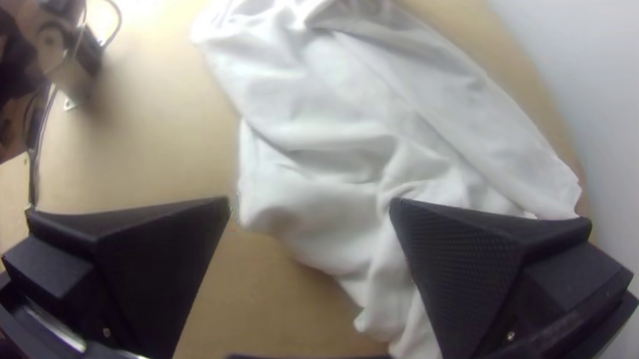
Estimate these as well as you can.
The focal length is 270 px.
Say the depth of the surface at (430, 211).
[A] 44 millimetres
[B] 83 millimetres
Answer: [B] 83 millimetres
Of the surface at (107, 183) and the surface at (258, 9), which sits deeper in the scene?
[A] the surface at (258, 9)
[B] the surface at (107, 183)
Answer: [A] the surface at (258, 9)
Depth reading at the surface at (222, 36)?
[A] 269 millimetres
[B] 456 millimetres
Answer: [A] 269 millimetres
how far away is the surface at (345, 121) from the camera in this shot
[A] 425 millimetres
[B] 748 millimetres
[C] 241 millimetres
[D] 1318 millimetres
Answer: [C] 241 millimetres
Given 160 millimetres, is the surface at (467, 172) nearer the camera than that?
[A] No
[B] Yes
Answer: [A] No
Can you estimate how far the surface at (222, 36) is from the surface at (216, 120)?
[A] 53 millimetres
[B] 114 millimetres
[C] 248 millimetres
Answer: [B] 114 millimetres
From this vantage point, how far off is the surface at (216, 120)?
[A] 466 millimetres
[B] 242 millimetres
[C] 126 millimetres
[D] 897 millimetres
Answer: [B] 242 millimetres
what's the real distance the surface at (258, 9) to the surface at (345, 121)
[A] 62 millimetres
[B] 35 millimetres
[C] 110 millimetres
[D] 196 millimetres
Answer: [D] 196 millimetres
